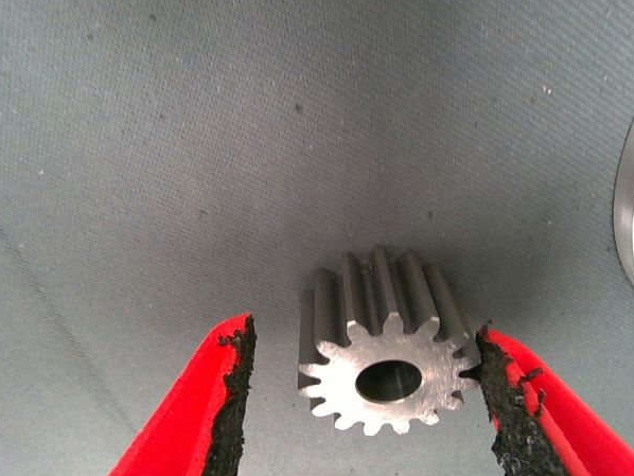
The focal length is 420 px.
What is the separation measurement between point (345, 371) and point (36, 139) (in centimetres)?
8.5

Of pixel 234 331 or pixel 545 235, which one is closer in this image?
pixel 234 331

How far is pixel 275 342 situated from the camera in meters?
0.128

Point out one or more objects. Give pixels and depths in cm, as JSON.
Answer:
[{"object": "gear", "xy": [387, 352], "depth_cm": 8.5}]

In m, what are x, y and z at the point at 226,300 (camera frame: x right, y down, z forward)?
(-0.026, 0.018, 0.118)

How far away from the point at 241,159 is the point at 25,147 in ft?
0.158

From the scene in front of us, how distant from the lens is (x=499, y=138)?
9.3 centimetres

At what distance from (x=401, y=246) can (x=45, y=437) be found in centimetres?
15.0

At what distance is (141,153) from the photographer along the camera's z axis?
94mm

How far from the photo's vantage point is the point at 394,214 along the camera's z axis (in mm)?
103

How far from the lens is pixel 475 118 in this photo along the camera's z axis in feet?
0.295

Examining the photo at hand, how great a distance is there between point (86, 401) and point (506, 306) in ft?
0.467

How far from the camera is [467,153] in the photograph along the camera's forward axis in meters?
0.094

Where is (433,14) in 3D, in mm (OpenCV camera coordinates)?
(23, -43, 79)

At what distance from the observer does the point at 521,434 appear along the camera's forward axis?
0.072 meters

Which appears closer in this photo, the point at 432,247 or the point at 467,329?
the point at 467,329

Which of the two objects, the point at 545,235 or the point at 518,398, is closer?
the point at 518,398

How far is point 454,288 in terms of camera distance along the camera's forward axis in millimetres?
117
